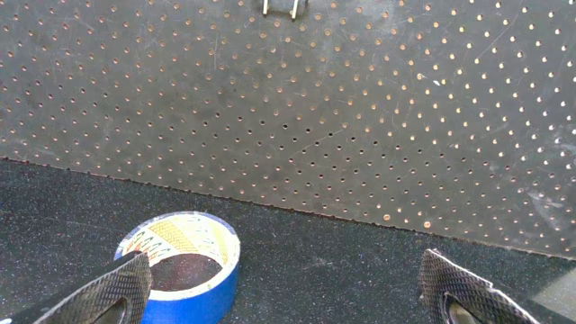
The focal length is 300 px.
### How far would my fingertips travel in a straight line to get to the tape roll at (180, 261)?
approx 20.1 centimetres

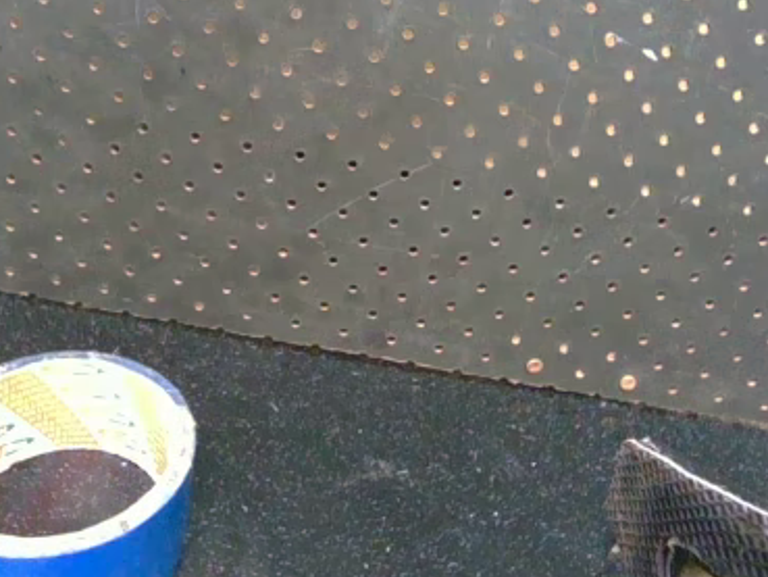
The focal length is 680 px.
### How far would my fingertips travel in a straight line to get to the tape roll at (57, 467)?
approx 20.1 centimetres

